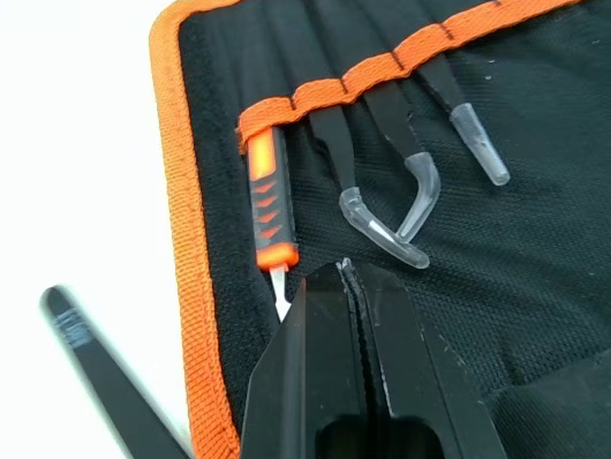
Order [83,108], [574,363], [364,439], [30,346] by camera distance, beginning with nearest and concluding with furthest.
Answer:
[364,439] < [574,363] < [30,346] < [83,108]

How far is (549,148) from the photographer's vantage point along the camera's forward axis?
111 mm

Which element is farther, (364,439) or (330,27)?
(330,27)

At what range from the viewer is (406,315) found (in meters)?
0.079

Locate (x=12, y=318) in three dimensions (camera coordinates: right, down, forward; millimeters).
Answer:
(-74, 22, 112)

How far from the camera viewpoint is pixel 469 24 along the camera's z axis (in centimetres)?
12.3

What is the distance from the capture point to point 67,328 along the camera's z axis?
106 millimetres

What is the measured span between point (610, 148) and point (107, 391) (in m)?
0.129

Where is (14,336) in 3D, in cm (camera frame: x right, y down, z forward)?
(-7.1, 2.6, 11.0)

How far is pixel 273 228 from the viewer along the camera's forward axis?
4.18 inches

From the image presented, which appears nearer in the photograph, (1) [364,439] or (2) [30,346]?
(1) [364,439]

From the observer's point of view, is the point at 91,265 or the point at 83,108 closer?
the point at 91,265

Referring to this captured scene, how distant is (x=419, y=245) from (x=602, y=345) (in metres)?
0.041

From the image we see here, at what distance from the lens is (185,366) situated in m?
0.092

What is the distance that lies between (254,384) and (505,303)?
0.058 metres

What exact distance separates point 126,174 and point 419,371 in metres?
0.095

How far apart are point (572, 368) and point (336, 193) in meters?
0.062

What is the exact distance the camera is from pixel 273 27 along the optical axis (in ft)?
0.453

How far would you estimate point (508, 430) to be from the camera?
0.258ft

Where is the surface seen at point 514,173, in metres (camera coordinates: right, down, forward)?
(0.050, -0.013, 0.109)

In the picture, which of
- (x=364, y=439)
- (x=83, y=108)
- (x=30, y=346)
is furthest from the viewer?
(x=83, y=108)

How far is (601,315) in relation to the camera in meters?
0.091

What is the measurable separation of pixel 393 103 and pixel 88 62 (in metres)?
0.115
